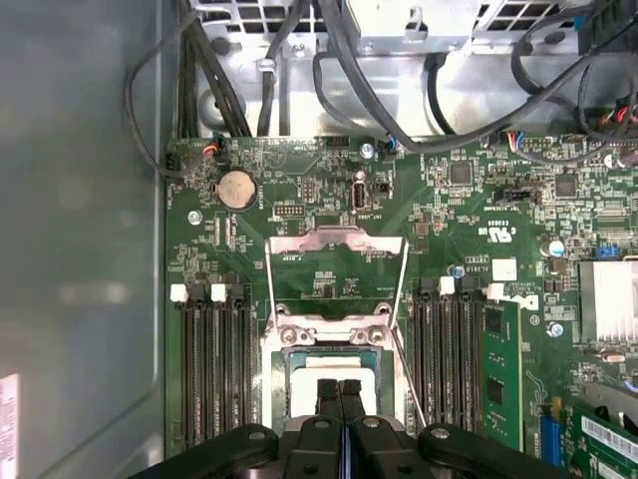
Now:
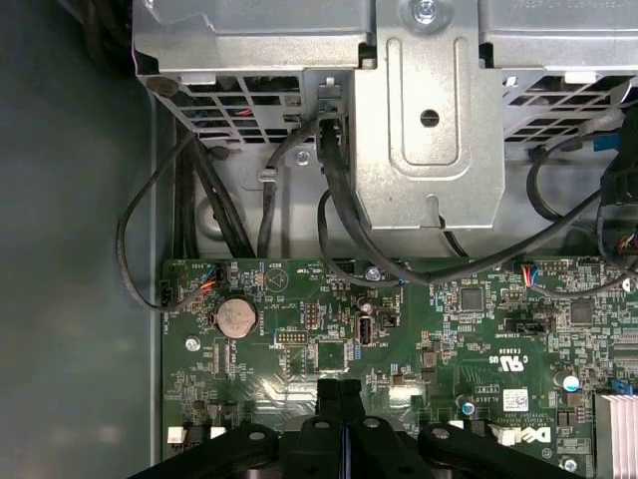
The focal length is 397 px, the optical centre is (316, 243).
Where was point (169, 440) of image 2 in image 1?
[173, 299]
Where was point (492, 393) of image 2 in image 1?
[482, 263]
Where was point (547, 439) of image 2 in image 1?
[535, 307]
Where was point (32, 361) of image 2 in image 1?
[49, 142]
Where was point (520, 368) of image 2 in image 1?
[508, 239]
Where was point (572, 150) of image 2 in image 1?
[556, 41]
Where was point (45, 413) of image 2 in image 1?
[60, 199]
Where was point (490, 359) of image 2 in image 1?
[480, 231]
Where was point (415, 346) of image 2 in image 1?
[407, 218]
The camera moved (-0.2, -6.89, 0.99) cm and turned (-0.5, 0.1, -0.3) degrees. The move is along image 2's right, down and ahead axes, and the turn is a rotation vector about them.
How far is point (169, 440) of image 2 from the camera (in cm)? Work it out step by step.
Match in image 1: (173, 299)
Lens distortion: small
Without the rotation = (173, 299) rotated by (0.5, -0.1, 0.3) degrees = (172, 295)
Disparity in y = 295 - 440 = -145 px
Pixels from centre = 295 - 243 = 52 px
Depth = (focal length * move down - pixels from centre * move ahead) / disparity = (397 * (-6.89) - 52 * 0.99) / (-145) = (-2735.33 - 51.48) / (-145) = -2786.81 / (-145) = 19.2 cm
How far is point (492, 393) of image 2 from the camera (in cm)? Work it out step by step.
Match in image 1: (482, 263)
Lens distortion: small
Without the rotation = (482, 263) rotated by (0.5, -0.1, 0.3) degrees = (481, 260)
Disparity in y = 260 - 393 = -133 px
Pixels from centre = 260 - 243 = 17 px
Depth = (focal length * move down - pixels from centre * move ahead) / disparity = (397 * (-6.89) - 17 * 0.99) / (-133) = (-2735.33 - 16.83) / (-133) = -2752.16 / (-133) = 20.7 cm
